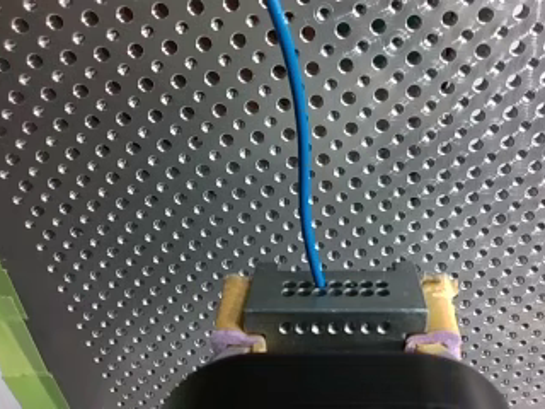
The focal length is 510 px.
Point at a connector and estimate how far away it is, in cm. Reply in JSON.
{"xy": [334, 307], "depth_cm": 11.0}
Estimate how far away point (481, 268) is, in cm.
39.2
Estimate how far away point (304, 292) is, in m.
0.117
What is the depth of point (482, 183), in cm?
35.0
